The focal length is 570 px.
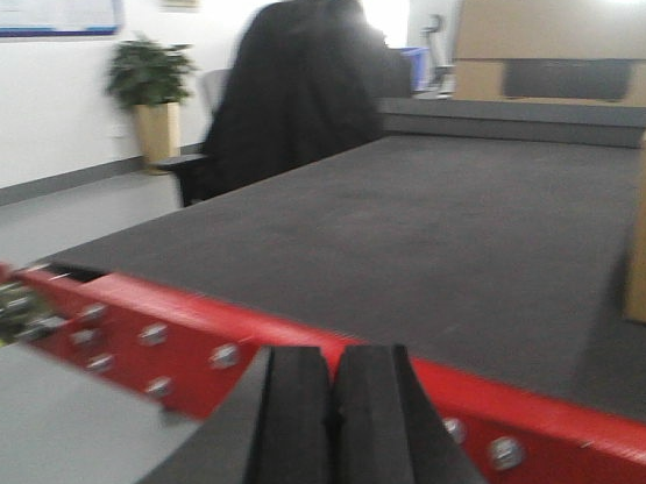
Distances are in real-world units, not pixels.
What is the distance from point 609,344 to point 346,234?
33.7 cm

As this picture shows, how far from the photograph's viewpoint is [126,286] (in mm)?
572

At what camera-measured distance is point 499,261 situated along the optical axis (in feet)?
2.027

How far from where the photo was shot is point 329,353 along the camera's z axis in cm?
44.7

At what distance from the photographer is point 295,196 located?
34.67 inches

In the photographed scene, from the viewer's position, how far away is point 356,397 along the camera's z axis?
102 mm

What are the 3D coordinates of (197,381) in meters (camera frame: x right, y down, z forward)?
(-0.106, 0.118, 0.494)

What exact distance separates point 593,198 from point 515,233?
7.50 inches

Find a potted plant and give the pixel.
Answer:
(150, 82)

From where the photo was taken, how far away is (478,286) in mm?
562

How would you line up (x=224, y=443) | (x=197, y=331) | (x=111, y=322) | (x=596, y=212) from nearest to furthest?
(x=224, y=443), (x=197, y=331), (x=111, y=322), (x=596, y=212)

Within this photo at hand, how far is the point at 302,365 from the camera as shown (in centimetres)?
11.1

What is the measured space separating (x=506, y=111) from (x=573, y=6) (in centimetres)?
36.3

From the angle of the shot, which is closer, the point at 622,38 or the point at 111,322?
the point at 111,322

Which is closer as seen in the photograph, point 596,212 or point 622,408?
point 622,408

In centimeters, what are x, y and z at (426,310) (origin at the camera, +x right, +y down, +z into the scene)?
(9.3, 6.1, 51.7)

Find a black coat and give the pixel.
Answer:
(302,82)

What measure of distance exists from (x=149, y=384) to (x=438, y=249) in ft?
1.110

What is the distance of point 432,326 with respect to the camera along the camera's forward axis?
0.490m
